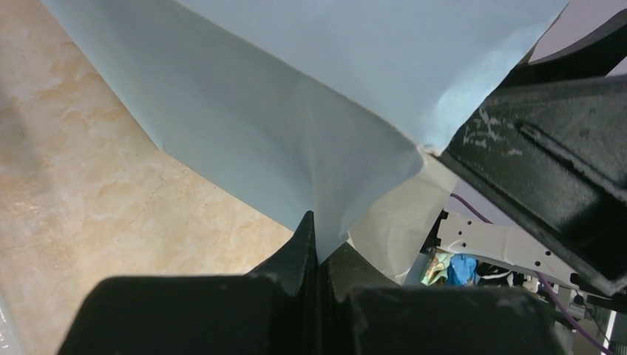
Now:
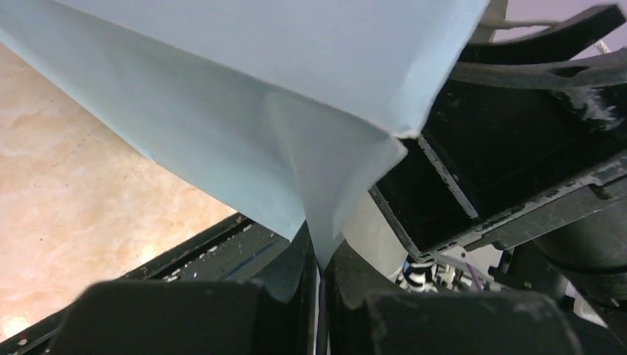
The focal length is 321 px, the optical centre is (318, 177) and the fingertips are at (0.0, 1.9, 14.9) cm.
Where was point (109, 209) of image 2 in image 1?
[176, 253]
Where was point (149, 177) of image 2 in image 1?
[206, 221]
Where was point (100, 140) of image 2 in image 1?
[162, 195]
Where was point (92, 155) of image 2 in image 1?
[158, 209]
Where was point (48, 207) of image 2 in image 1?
[128, 256]
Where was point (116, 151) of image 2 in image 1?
[177, 203]
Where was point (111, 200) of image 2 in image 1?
[176, 245]
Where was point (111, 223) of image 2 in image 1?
[179, 265]
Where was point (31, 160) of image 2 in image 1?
[113, 221]
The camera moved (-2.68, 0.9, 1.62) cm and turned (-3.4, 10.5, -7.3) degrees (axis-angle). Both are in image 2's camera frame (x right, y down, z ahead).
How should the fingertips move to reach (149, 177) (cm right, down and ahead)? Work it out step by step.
Match in image 1: (206, 221)
Lens distortion: small
Corrected for the turn = (206, 221) rotated by (3.4, -10.5, 7.3) degrees = (132, 185)
Parallax in x = 132 − 149 = -17 px
Pixels from centre = 132 − 318 = -186 px
Depth = (focal length × move right − pixels from centre × move ahead) / parallax = (321 × (-2.68) − (-186) × 1.62) / (-17) = (-860.28 − (-301.32)) / (-17) = -558.96 / (-17) = 32.9 cm
Right of the camera ≈ -17.5 cm
Down from the camera ≈ -0.1 cm
Offset = (right, down, depth) − fingertips = (-17.5, -0.1, 32.9) − (0.0, 1.9, 14.9) = (-17.5, -2.0, 18.0) cm
Is that point where the fingertips would close? no
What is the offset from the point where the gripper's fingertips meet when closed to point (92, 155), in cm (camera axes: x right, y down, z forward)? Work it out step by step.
Match in image 1: (158, 209)
Lens distortion: small
Corrected for the turn = (158, 209) rotated by (3.4, -10.5, 7.3) degrees = (75, 166)
Parallax in x = 75 − 92 = -17 px
Pixels from centre = 75 − 318 = -243 px
Depth = (focal length × move right − pixels from centre × move ahead) / parallax = (321 × (-2.68) − (-243) × 1.62) / (-17) = (-860.28 − (-393.66)) / (-17) = -466.62 / (-17) = 27.4 cm
Right of the camera ≈ -19.6 cm
Down from the camera ≈ -1.9 cm
Offset = (right, down, depth) − fingertips = (-19.6, -1.9, 27.4) − (0.0, 1.9, 14.9) = (-19.6, -3.8, 12.5) cm
Is that point where the fingertips would close? no
